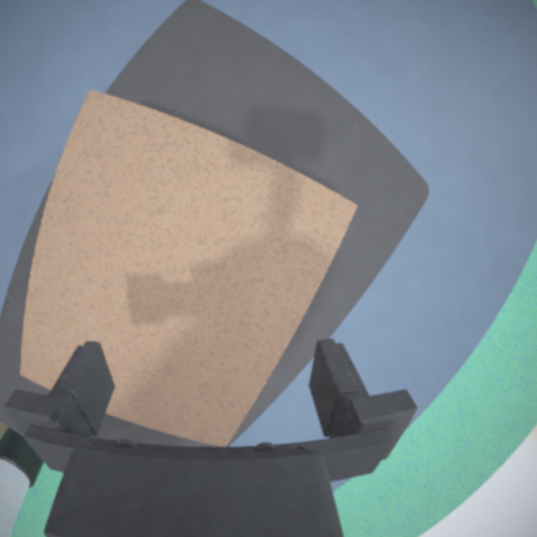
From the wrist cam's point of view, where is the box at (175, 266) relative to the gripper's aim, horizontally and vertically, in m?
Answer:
Left 0.023 meters, then up 0.014 meters.
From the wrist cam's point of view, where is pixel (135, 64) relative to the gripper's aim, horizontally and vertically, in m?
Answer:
Left 0.073 meters, then up 0.164 meters.
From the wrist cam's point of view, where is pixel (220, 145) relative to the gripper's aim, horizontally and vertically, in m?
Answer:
Right 0.005 meters, then up 0.081 meters.
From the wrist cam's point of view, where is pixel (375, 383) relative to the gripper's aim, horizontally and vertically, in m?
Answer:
Right 0.191 meters, then down 0.185 meters.
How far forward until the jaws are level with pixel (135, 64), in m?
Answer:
About 0.178 meters.
